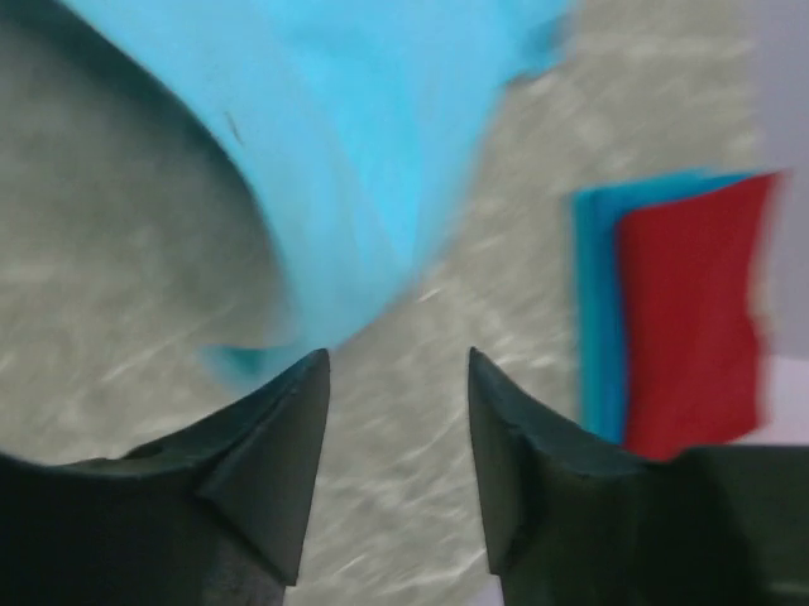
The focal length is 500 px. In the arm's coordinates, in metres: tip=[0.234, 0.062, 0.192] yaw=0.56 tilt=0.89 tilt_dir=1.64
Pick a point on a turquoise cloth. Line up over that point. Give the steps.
Turquoise cloth: pixel (349, 107)
Going straight down, the gripper lands at: (259, 299)
Error right in the image ≈ 0.059 m
Error up in the image ≈ 0.121 m
Image right, in the arm's axes = (cos(yaw), sin(yaw)) = (cos(0.56), sin(0.56)) = (0.847, 0.531)
Image up, in the arm's axes = (-sin(yaw), cos(yaw)) = (-0.531, 0.847)
Move = error right × image right + error up × image up = 0.059 × (0.847, 0.531) + 0.121 × (-0.531, 0.847) = (-0.014, 0.134) m
New position = tip + move = (0.234, 0.062) + (-0.014, 0.134) = (0.220, 0.196) m
Length of the move = √((-0.014)² + 0.134²) = 0.135 m
Already lined up (within 0.02 m)? 0.135 ≥ 0.02, so no
